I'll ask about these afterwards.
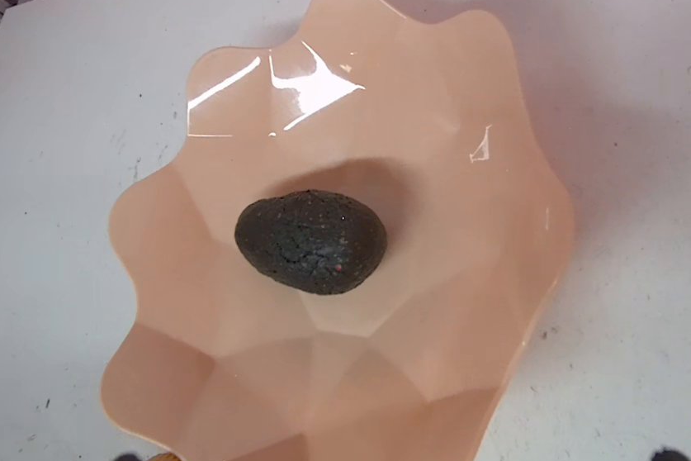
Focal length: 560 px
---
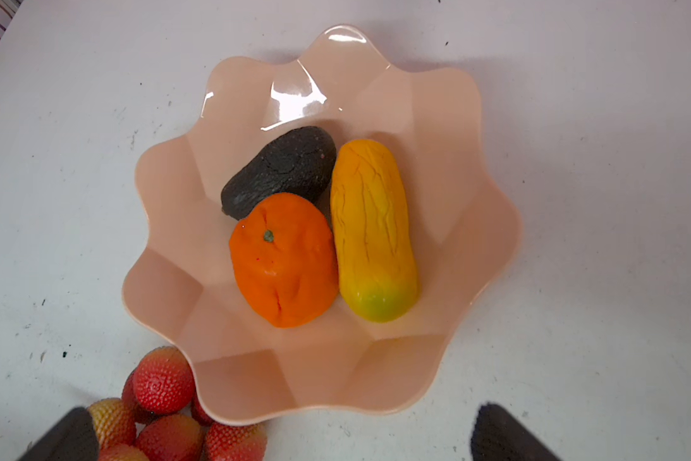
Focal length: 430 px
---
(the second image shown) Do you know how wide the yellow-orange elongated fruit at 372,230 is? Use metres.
Probably around 0.048 m.
